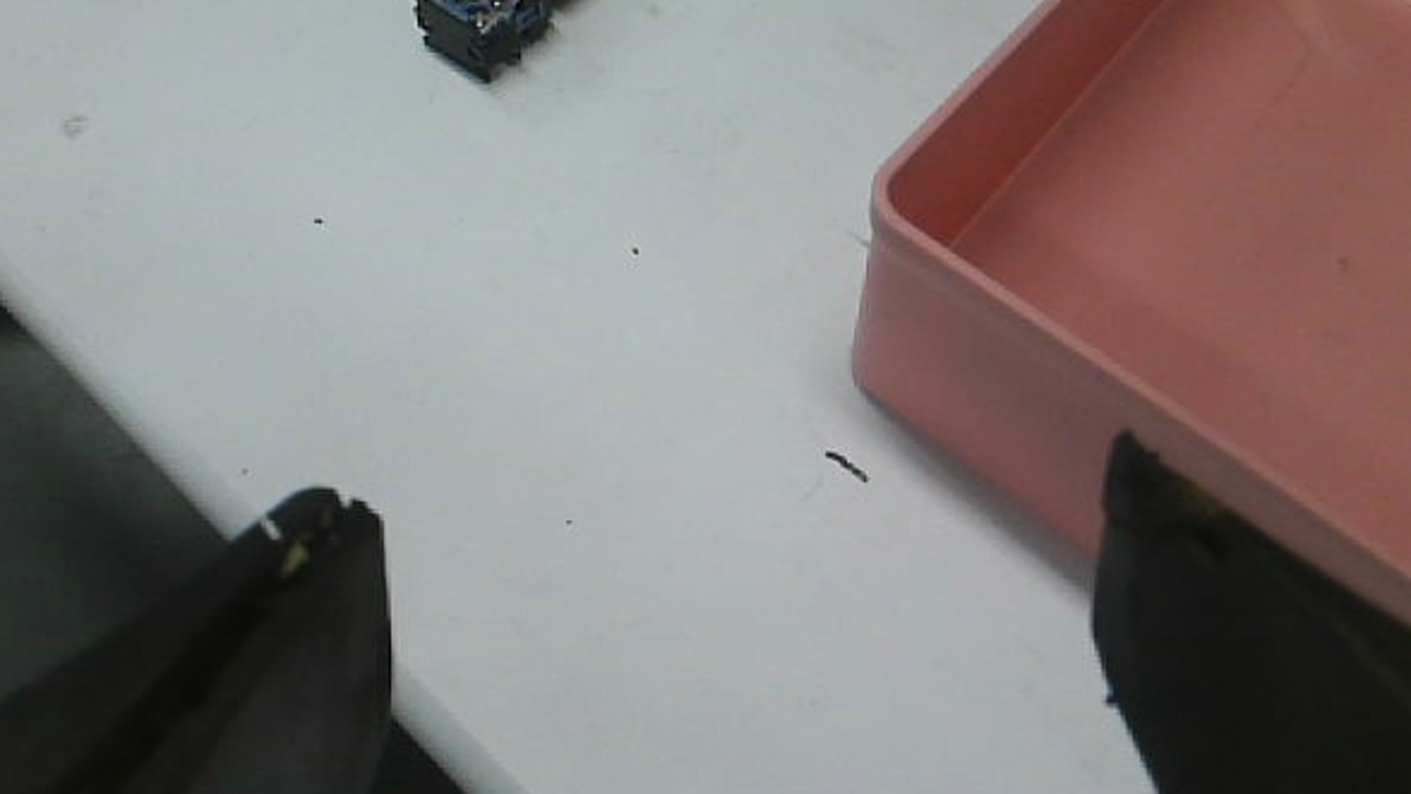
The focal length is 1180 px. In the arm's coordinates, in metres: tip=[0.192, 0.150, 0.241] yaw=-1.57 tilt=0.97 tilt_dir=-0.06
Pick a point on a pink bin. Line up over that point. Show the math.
Pink bin: pixel (1189, 221)
Going straight down, the gripper lands: below the picture
Error right in the picture ≈ 0.183 m
Error up in the picture ≈ 0.205 m
Picture right, in the arm's axes = (cos(yaw), sin(yaw)) = (cos(-1.57), sin(-1.57)) = (0.001, -1.000)
Picture up, in the arm's axes = (-sin(yaw), cos(yaw)) = (1.000, 0.001)
Move = error right · picture right + error up · picture up = 0.183 · (0.001, -1.000) + 0.205 · (1.000, 0.001) = (0.205, -0.183) m
New position = tip + move = (0.192, 0.150) + (0.205, -0.183) = (0.397, -0.033) m
Distance to move = √(0.205² + (-0.183)²) = 0.275 m
Lined up to begin with (within 0.02 m)? 0.275 ≥ 0.02, so no
